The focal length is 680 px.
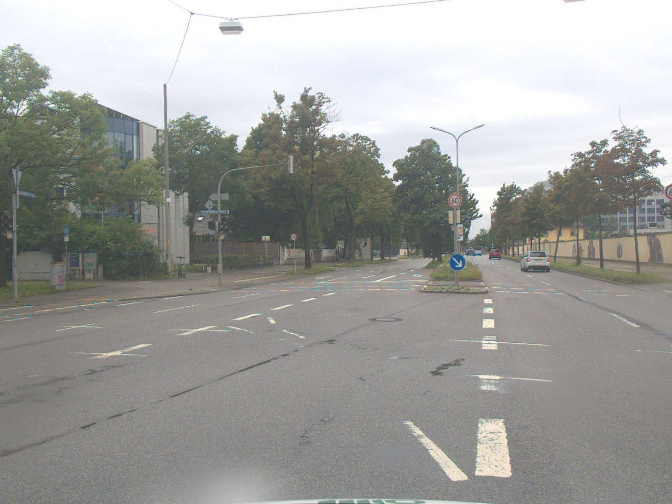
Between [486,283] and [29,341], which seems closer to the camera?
[29,341]

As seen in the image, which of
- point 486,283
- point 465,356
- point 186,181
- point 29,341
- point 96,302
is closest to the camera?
point 465,356

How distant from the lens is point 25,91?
27.9 meters

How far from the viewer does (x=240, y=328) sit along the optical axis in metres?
14.1

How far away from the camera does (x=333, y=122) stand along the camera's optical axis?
170 feet

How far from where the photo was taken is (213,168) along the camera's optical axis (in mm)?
51276

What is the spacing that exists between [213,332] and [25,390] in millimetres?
5803

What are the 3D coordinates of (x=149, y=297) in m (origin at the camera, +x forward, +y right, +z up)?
(27.13, -7.47, -1.72)

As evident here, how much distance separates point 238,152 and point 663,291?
135 ft

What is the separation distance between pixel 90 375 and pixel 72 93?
22315 mm

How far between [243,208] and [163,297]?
140ft

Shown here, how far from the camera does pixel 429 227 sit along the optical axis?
5887cm

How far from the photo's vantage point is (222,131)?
50.7m

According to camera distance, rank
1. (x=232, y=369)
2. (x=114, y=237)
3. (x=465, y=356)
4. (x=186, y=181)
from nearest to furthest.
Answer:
(x=232, y=369), (x=465, y=356), (x=114, y=237), (x=186, y=181)

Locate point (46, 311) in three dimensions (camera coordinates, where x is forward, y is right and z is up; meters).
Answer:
(21.47, -9.17, -1.81)

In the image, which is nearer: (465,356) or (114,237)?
(465,356)

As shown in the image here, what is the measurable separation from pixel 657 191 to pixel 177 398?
28.0m

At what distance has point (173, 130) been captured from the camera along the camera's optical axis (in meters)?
50.5

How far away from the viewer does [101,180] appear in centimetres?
3022

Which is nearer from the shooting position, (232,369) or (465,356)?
(232,369)

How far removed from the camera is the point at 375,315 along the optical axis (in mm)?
15701

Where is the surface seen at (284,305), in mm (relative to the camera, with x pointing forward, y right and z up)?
(19966, -1521, -1514)

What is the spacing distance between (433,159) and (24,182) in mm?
39949
